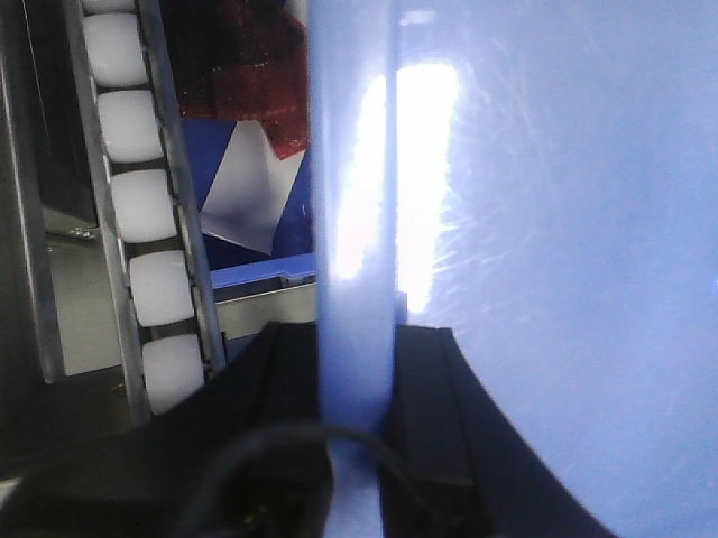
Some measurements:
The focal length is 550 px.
The point at <459, 150> and the point at <701, 368>: which one is nearer to the camera?
point at <459, 150>
The point at <38, 416> and the point at <684, 280>: which one is nearer to the camera?
point at <684, 280>
The point at <691, 272> and the point at <258, 359>: which one is nearer to the camera?
point at <258, 359>
the depth at the point at <646, 220> (cm)?
17.2
